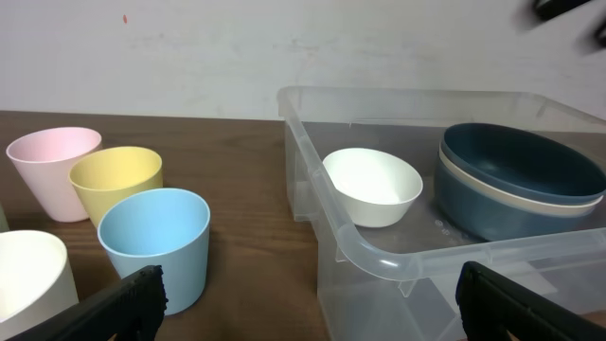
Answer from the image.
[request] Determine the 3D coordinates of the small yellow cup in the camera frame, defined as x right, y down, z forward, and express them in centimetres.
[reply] (-19.2, 0.0, 31.4)
